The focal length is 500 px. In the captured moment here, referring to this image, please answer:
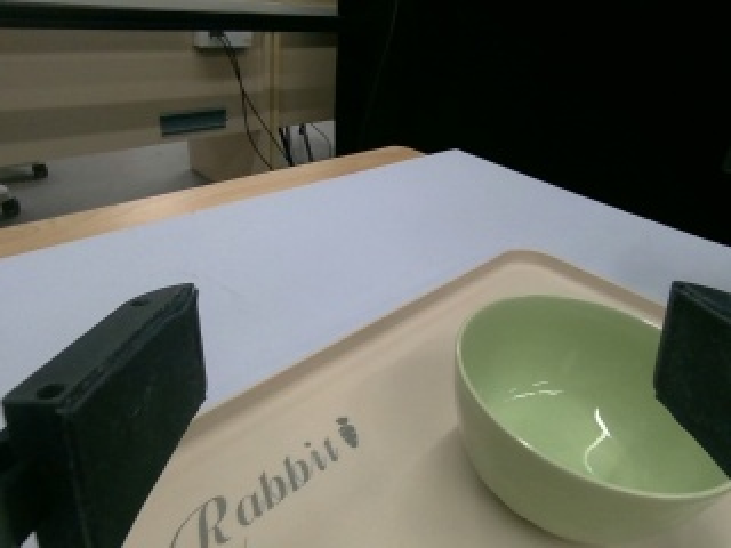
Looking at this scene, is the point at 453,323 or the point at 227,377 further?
the point at 453,323

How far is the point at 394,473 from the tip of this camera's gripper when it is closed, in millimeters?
147

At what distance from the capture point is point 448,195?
0.54m

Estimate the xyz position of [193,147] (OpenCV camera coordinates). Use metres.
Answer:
(-0.688, -0.506, 1.990)

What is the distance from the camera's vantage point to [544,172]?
41.86 inches

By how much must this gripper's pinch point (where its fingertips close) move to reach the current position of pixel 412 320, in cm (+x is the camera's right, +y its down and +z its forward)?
(2.0, 2.4, 22.1)

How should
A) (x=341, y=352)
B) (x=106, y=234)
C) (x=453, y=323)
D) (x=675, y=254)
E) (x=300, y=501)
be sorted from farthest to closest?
(x=675, y=254)
(x=106, y=234)
(x=453, y=323)
(x=341, y=352)
(x=300, y=501)

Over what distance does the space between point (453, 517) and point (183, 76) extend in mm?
1401

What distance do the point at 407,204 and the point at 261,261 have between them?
0.19 meters

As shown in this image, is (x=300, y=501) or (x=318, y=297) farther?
(x=318, y=297)

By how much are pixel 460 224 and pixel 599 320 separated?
0.24 m

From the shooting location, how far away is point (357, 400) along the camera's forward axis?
0.27 metres

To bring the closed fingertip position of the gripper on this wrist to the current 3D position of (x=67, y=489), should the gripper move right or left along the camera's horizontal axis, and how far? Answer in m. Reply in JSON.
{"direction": "left", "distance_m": 0.047}

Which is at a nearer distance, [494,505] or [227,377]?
[494,505]

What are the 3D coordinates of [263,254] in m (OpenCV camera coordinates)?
(-0.081, -0.015, 0.397)

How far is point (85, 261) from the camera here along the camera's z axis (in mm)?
363

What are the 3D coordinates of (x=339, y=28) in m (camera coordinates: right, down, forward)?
(-0.067, -0.632, 1.273)

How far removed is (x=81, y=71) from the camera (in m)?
1.17

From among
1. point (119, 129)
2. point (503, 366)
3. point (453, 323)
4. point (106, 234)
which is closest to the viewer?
point (503, 366)

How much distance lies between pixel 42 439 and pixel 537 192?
58.2 centimetres

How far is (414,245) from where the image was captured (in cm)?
43.5

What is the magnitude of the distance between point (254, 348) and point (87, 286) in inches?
5.15

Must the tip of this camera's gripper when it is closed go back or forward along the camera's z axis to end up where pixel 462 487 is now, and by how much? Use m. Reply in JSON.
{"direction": "forward", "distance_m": 0.115}

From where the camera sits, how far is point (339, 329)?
0.32m

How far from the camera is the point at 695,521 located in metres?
0.22

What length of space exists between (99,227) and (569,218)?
0.46 meters

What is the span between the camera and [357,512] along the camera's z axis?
213mm
